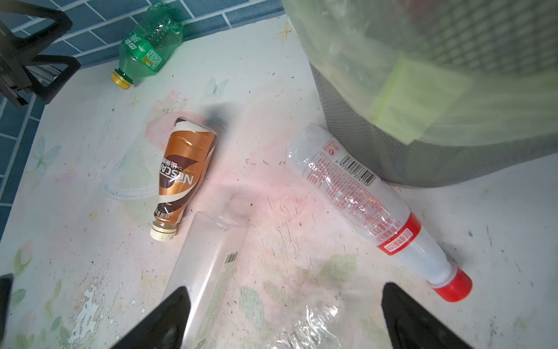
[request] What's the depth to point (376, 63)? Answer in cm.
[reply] 6.5 centimetres
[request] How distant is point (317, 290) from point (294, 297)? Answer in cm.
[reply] 3.0 centimetres
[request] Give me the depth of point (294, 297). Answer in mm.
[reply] 238 millimetres
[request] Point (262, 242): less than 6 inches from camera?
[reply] no
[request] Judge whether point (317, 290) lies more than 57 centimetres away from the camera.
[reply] no
